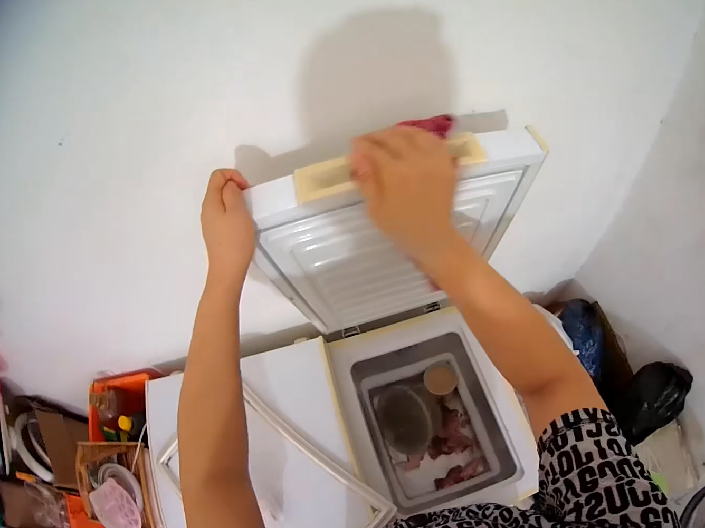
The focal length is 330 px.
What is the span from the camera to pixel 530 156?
33.0 centimetres

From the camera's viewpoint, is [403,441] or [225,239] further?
[403,441]

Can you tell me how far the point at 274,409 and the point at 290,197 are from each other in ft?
1.729

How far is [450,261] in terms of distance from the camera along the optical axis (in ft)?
0.962

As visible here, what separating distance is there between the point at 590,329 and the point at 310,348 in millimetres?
872

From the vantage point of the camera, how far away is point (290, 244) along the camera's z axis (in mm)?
380

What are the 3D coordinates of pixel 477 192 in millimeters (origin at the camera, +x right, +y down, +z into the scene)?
(152, -90, 373)

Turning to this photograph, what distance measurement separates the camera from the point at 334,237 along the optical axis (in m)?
0.386

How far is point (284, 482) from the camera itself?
22.17 inches

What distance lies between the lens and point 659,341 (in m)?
0.586

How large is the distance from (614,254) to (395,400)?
33.06 inches

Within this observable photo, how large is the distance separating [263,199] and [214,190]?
2.24 inches

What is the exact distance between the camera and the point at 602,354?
0.786m

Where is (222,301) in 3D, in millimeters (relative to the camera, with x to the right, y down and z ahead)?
(-133, 37, 311)

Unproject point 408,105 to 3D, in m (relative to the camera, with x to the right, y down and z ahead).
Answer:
(0.065, -0.204, 0.379)

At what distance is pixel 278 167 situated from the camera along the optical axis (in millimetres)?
437

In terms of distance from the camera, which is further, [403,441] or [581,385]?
[403,441]

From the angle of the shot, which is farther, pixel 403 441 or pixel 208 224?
pixel 403 441

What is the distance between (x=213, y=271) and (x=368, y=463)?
55.0 cm

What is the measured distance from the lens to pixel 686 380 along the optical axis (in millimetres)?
463

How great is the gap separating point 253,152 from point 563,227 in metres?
0.990
